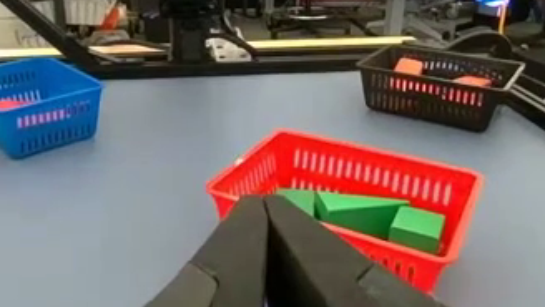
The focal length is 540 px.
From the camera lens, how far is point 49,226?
15.43 inches

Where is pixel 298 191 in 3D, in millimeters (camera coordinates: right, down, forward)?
(17, 28, 404)

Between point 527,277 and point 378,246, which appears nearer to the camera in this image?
point 378,246

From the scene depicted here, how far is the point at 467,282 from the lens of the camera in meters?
0.362

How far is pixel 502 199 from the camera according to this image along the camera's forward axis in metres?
0.458

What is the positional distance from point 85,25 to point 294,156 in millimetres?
2675

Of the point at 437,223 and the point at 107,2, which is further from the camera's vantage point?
the point at 107,2

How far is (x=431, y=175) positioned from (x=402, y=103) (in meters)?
0.229

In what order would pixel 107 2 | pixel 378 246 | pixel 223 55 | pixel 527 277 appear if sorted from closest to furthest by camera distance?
1. pixel 378 246
2. pixel 527 277
3. pixel 223 55
4. pixel 107 2

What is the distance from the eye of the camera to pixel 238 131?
55.9 centimetres

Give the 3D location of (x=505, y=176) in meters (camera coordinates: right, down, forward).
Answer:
(0.200, 0.019, 0.493)

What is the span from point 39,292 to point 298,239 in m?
0.296

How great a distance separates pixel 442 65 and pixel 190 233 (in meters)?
0.409

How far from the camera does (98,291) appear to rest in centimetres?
33.3

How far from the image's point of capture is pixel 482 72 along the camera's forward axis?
0.644m

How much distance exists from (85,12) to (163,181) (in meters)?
2.562

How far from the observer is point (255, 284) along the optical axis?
6.9 centimetres

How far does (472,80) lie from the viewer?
0.640m

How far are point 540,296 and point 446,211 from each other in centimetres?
7.3

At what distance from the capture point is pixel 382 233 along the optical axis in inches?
15.17

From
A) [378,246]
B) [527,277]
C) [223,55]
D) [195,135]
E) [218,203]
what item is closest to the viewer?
[378,246]

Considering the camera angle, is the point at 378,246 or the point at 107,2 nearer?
the point at 378,246

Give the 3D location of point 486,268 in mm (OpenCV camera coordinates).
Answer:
(139, 75, 377)
